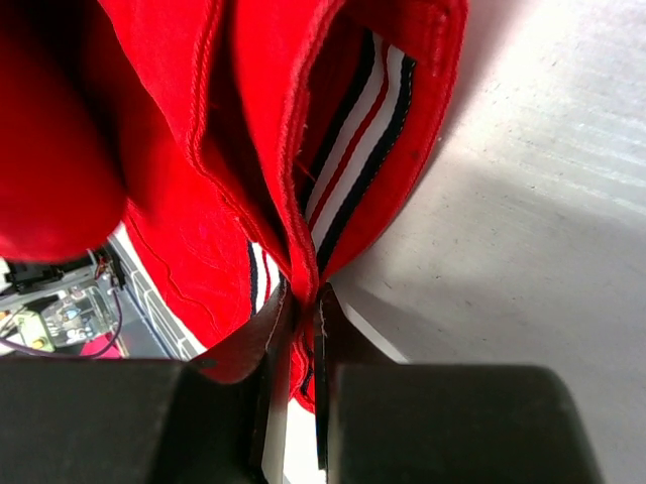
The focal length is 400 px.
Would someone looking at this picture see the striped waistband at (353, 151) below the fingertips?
No.
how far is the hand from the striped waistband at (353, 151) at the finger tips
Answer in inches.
The striped waistband at (353, 151) is 2.4 inches away.
